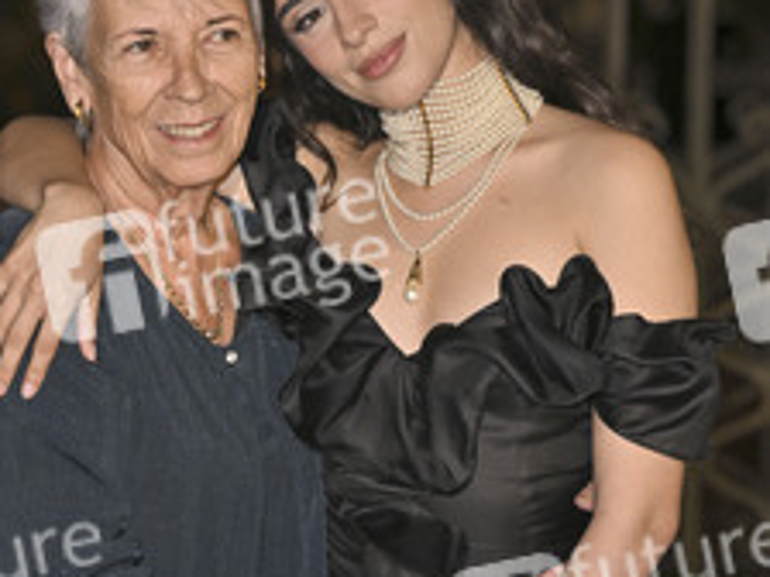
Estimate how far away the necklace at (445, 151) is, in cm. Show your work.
Edges: (537, 94), (404, 299)
Real span ≈ 18.5 cm
Span in the image = √((537 - 404)² + (299 - 94)²) = 244 px
Focal length ≈ 3780 px
Distance from the camera = focal length · real span / span in the image = 3780 · 18.5 / 244 = 286.6 cm
